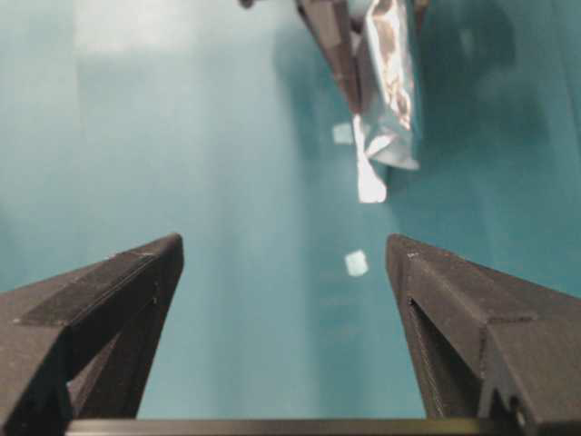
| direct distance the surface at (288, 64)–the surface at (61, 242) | 198 mm |
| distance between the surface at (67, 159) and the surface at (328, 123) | 183 mm |
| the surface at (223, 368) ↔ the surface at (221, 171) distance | 131 mm |
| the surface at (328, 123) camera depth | 402 mm |
